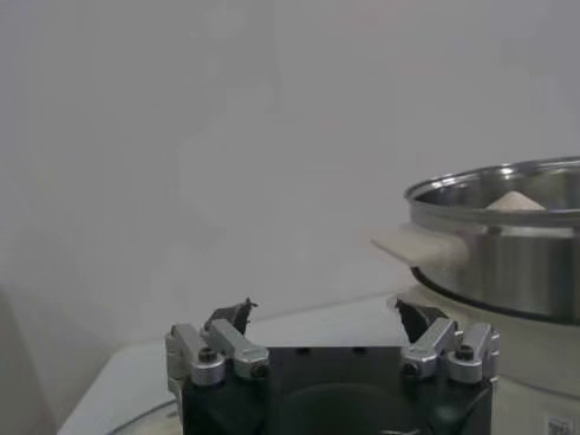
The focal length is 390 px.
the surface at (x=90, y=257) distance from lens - 64.8 centimeters
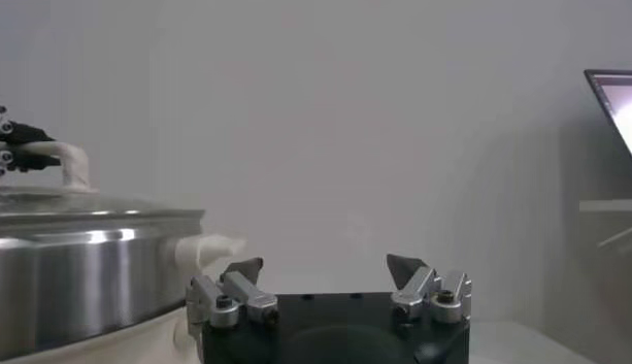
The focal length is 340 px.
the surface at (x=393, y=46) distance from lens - 66.1 centimeters
